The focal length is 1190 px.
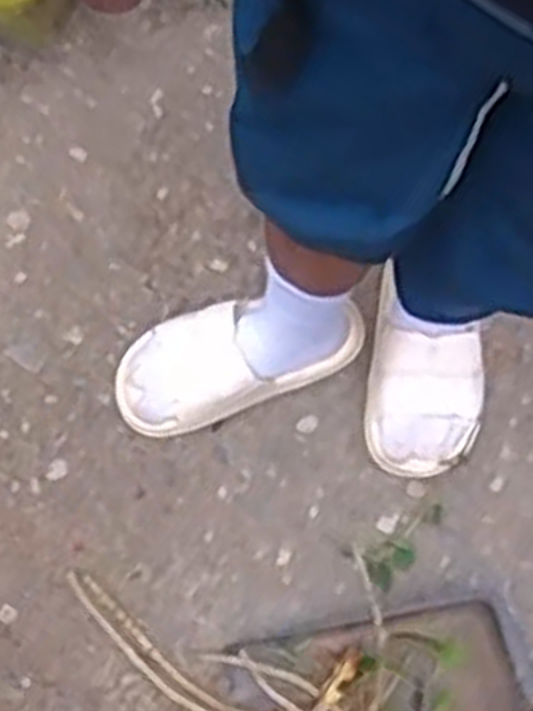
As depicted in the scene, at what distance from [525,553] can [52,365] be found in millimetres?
482

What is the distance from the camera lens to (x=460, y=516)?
1125mm

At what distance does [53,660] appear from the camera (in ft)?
3.520

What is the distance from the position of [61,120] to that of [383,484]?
0.485 metres

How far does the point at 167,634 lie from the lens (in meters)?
1.080

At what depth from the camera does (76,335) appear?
3.790ft

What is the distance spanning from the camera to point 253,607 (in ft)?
3.584

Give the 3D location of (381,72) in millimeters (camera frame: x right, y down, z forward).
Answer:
(60, -148, 638)

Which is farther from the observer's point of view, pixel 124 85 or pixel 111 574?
pixel 124 85

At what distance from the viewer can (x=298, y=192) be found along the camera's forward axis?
0.777 metres

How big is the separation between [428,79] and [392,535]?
1.876 feet

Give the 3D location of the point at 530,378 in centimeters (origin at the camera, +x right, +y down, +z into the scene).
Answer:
(25.2, 2.3, 116.5)

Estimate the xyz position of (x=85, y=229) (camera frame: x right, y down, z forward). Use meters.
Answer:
(-0.180, -0.125, 1.182)

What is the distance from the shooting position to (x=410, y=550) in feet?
3.627

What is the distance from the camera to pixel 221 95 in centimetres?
123.4

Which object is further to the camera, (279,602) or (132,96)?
(132,96)

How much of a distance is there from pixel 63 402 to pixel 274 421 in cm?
20.4

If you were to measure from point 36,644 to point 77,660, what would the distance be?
0.041 meters

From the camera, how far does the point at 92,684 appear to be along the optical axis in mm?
1069

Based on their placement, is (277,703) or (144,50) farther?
(144,50)

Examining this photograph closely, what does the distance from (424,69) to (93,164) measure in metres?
0.633
